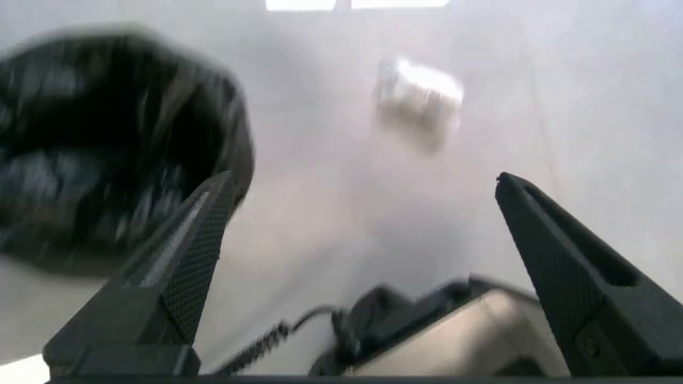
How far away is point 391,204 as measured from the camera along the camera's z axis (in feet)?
2.023

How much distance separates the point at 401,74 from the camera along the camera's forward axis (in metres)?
0.657

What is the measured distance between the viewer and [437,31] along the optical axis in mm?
670

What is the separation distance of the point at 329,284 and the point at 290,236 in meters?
0.103

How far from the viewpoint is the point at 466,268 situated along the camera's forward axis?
650 millimetres

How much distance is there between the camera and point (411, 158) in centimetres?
63.7

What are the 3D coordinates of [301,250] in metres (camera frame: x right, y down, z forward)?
(-0.062, 0.095, 0.576)

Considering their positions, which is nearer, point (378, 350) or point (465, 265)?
point (378, 350)

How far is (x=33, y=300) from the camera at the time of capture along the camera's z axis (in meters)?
0.508

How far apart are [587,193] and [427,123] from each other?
38.1cm

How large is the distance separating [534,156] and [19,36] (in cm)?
91.4

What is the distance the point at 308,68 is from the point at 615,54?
696 mm

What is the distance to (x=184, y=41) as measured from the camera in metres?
0.573

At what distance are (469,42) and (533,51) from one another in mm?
150

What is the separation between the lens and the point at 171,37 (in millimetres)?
571

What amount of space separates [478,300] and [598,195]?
1.569 ft

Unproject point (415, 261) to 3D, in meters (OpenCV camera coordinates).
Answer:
(0.135, 0.122, 0.615)

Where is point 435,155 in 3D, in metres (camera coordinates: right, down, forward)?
(0.180, -0.070, 0.647)

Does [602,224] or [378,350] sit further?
[602,224]

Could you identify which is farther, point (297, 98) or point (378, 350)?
point (297, 98)

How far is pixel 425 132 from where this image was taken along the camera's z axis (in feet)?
2.135
